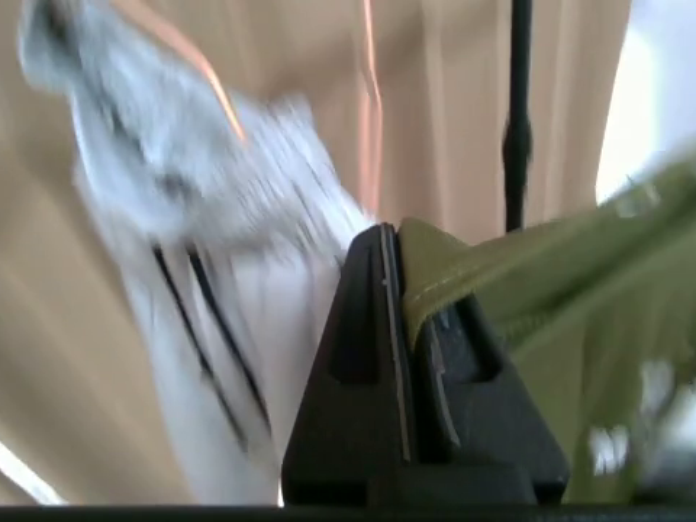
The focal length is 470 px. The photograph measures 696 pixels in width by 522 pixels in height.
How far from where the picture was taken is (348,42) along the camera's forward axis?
59.3 centimetres

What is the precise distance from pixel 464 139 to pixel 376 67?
0.23 metres

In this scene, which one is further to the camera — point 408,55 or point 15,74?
point 408,55

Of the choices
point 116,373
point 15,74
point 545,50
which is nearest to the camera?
point 15,74

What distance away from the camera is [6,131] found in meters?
0.42

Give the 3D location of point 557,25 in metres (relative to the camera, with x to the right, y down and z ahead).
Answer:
(0.379, -0.427, 0.835)

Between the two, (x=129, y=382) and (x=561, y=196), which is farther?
(x=561, y=196)

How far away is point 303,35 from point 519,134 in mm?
277

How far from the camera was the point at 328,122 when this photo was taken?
62.2 cm

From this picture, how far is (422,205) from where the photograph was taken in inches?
30.96

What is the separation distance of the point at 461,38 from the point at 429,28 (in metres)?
0.08

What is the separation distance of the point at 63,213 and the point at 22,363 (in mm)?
170

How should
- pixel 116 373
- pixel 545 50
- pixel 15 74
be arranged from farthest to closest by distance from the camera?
1. pixel 545 50
2. pixel 116 373
3. pixel 15 74

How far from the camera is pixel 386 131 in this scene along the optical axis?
68.9cm

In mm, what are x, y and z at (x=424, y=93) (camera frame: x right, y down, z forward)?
(112, -248, 691)

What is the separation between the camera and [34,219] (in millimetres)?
462

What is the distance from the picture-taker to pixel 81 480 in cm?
60.8

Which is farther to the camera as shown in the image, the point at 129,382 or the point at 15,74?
the point at 129,382

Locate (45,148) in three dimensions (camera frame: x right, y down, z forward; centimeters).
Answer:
(-28.4, -10.6, 44.6)

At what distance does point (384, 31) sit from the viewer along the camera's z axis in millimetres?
618

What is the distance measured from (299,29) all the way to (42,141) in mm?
297

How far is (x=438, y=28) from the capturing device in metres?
0.66

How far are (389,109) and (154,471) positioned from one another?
0.64 metres
